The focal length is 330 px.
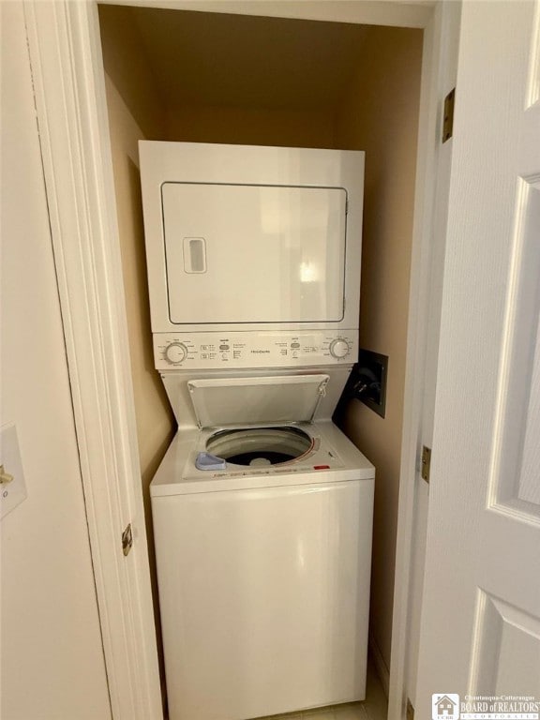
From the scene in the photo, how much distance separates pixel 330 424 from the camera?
1.62 meters

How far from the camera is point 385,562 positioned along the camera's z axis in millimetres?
1409

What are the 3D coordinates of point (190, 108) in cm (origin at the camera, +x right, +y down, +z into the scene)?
(-49, -156, 203)

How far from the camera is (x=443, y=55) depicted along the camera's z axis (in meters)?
0.75

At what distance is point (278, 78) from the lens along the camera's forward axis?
5.87ft

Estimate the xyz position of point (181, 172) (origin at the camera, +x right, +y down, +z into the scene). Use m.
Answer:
(-0.32, -0.67, 1.18)

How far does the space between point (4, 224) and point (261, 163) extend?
922 millimetres

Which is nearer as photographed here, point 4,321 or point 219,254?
point 4,321

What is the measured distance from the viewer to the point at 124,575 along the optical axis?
2.84 feet

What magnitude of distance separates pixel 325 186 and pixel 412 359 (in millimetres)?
764

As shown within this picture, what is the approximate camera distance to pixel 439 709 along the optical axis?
3.03 feet

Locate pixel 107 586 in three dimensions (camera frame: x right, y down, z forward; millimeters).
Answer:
(-420, 585, 848)

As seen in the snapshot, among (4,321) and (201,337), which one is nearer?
(4,321)

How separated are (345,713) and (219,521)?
1.10 metres

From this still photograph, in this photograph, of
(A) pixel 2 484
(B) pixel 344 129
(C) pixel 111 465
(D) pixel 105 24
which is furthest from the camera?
(B) pixel 344 129

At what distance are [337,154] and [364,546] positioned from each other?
1474mm

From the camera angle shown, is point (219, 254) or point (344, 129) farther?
point (344, 129)

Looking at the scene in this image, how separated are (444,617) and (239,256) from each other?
4.23 ft

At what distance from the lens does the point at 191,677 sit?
4.02 feet

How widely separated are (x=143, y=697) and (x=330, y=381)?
1.22 metres

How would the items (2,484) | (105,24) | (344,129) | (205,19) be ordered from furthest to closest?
(344,129) → (205,19) → (105,24) → (2,484)

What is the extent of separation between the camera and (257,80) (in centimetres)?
179

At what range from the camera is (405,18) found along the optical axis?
0.81 m
